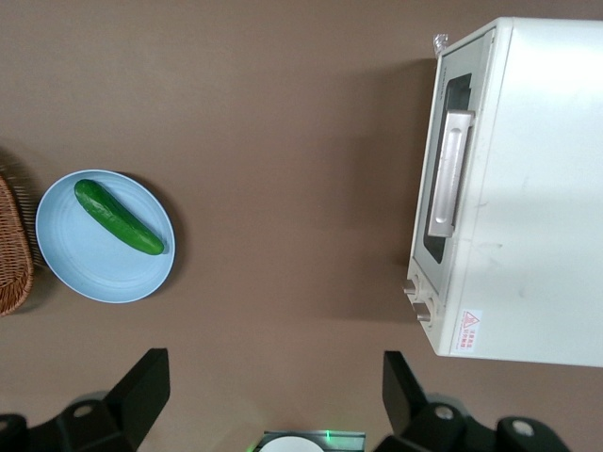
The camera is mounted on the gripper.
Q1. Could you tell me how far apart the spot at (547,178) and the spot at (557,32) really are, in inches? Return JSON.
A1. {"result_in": 5.2}

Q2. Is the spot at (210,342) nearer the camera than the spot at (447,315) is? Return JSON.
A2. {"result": false}

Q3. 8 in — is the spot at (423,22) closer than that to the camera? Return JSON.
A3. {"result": false}

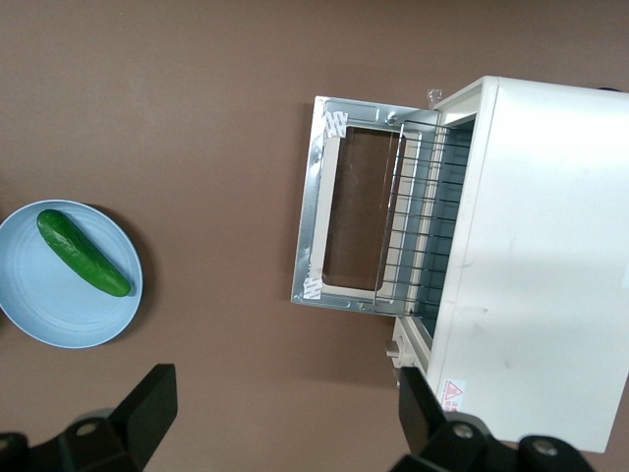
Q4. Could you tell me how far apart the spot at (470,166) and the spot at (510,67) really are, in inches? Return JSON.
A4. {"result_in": 10.9}

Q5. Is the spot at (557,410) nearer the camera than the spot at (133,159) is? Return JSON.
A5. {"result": true}

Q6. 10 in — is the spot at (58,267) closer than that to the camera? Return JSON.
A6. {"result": false}

